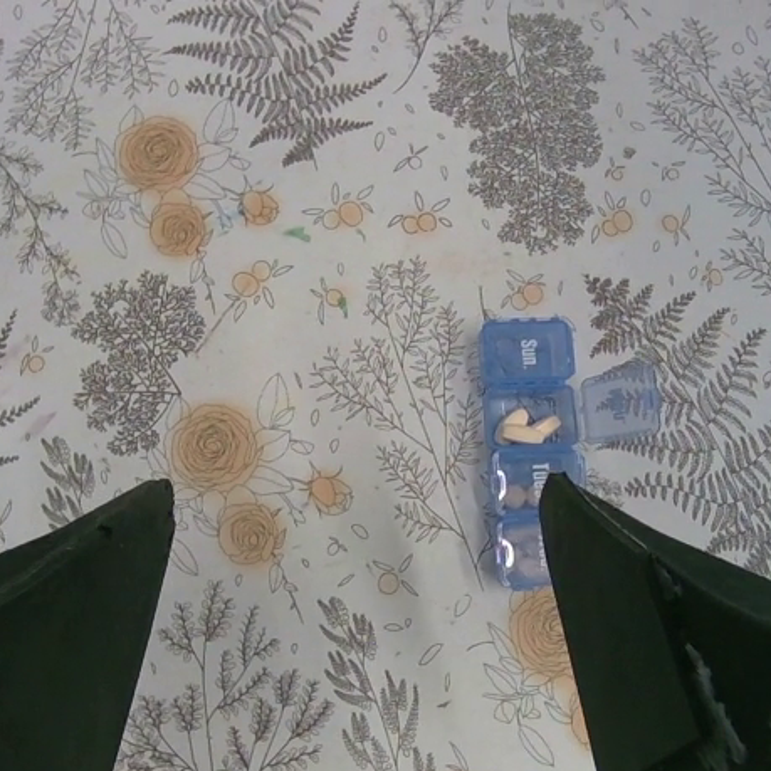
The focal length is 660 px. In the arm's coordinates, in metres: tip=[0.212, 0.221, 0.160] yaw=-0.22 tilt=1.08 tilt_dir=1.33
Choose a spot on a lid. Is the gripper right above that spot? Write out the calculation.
Lid: at (618, 398)
Going straight down, the gripper lands at: (348, 521)
Offset right in the picture ≈ 0.106 m
Offset up in the picture ≈ 0.046 m
Picture right, in the arm's axes = (cos(yaw), sin(yaw)) = (cos(-0.22), sin(-0.22)) = (0.976, -0.218)
Picture up, in the arm's axes = (-sin(yaw), cos(yaw)) = (0.218, 0.976)
Move = offset right × picture right + offset up × picture up = 0.106 × (0.976, -0.218) + 0.046 × (0.218, 0.976) = (0.113, 0.022) m
New position = tip + move = (0.212, 0.221) + (0.113, 0.022) = (0.325, 0.243) m
Length of the move = √(0.113² + 0.022²) = 0.115 m
Lined up (within 0.02 m)? 0.115 ≥ 0.02, so no
